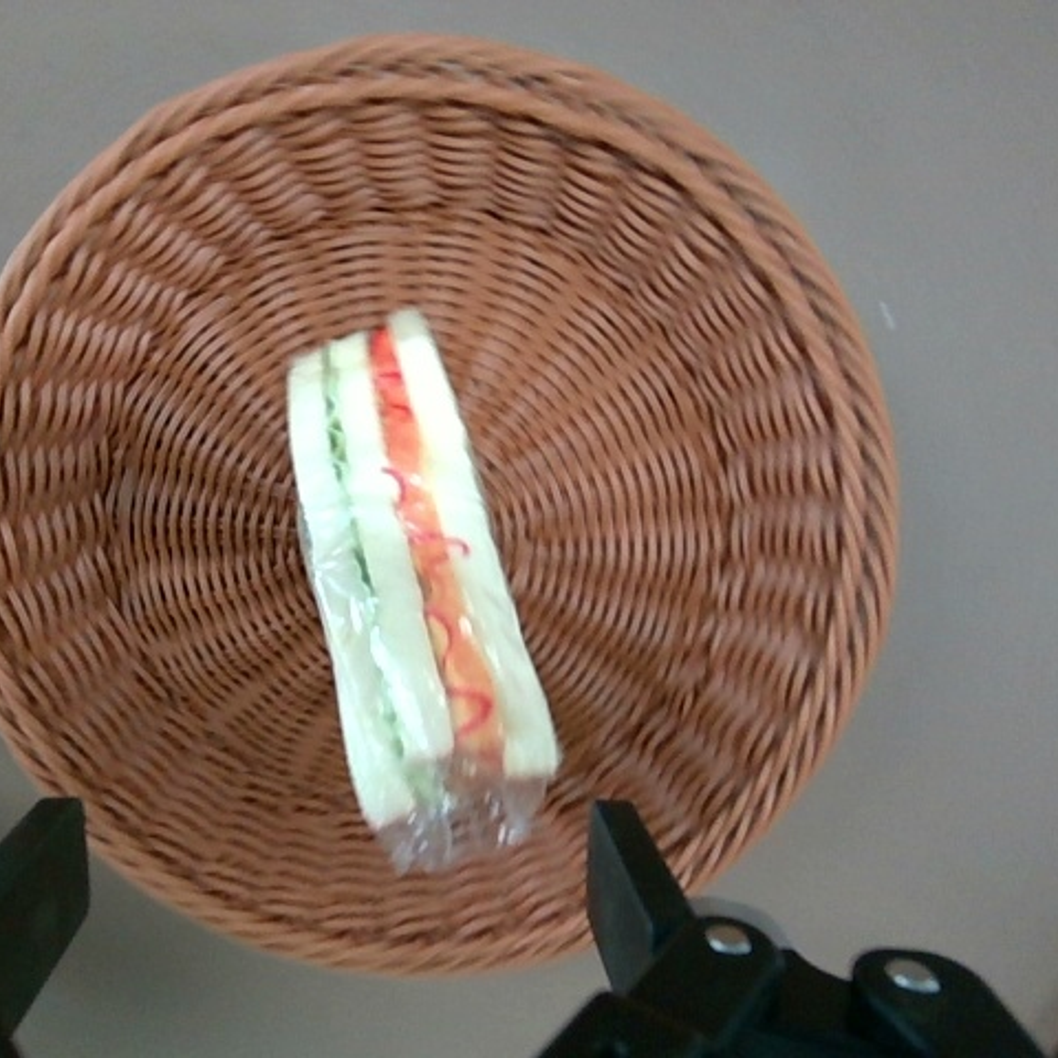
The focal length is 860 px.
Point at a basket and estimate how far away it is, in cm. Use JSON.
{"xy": [137, 530], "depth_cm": 30.3}
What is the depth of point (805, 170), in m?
0.284
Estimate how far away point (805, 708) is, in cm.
26.6
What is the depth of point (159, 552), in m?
0.306
